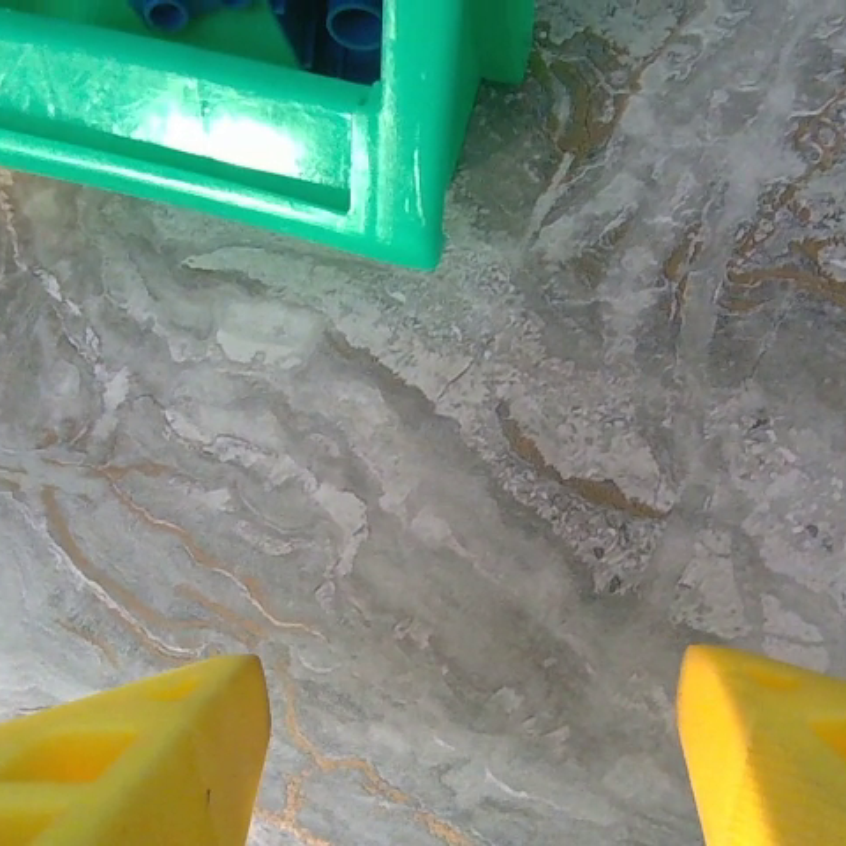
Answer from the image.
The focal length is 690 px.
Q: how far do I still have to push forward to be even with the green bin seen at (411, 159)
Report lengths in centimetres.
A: 4.7 centimetres
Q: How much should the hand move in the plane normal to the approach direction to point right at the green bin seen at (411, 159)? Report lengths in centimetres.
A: left 0.9 centimetres; up 6.3 centimetres
